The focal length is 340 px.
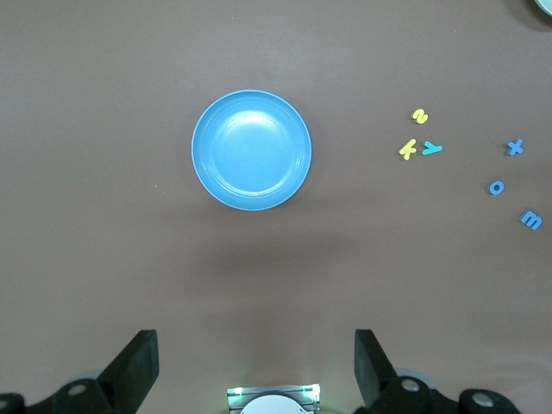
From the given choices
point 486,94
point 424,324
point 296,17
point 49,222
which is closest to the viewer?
point 296,17

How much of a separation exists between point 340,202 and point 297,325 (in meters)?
0.262

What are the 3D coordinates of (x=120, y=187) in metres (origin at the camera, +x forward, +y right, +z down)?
(0.587, -0.279, -0.041)

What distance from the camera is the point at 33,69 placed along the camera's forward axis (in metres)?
0.536

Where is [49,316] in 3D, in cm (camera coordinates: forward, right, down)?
(64.9, -44.9, 20.8)

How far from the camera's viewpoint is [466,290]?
0.653 meters

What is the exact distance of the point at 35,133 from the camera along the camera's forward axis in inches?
22.07

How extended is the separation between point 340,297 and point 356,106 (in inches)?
13.99

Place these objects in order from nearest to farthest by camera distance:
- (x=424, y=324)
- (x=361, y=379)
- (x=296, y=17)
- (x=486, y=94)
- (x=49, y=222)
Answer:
(x=361, y=379)
(x=296, y=17)
(x=486, y=94)
(x=49, y=222)
(x=424, y=324)

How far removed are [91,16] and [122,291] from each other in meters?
0.475

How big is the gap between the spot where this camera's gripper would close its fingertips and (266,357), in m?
0.570

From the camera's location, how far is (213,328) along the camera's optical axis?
663 mm

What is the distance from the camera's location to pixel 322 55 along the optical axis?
1.771 ft

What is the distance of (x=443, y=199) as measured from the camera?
0.606m

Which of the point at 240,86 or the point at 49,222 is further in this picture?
the point at 49,222

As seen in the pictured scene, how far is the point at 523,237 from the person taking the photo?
0.628 metres

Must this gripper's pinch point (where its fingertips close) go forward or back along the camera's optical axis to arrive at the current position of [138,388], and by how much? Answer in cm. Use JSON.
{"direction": "back", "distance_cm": 3.4}

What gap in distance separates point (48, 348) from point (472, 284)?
2.798 ft

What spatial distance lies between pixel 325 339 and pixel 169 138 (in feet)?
1.597

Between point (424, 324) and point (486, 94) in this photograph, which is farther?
point (424, 324)

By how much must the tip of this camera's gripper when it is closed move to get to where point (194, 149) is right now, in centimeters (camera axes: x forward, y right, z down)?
(38.5, -12.8, -16.3)

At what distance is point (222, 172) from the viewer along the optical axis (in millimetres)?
577

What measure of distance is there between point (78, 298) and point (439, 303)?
2.318ft

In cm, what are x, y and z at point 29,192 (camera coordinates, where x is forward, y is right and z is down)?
(58.6, -44.0, -3.2)

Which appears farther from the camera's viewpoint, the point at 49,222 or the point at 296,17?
the point at 49,222

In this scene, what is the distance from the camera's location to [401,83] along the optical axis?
21.74 inches

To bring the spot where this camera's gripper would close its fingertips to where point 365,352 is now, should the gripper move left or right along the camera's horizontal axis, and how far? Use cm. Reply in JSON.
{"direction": "right", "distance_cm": 4.4}
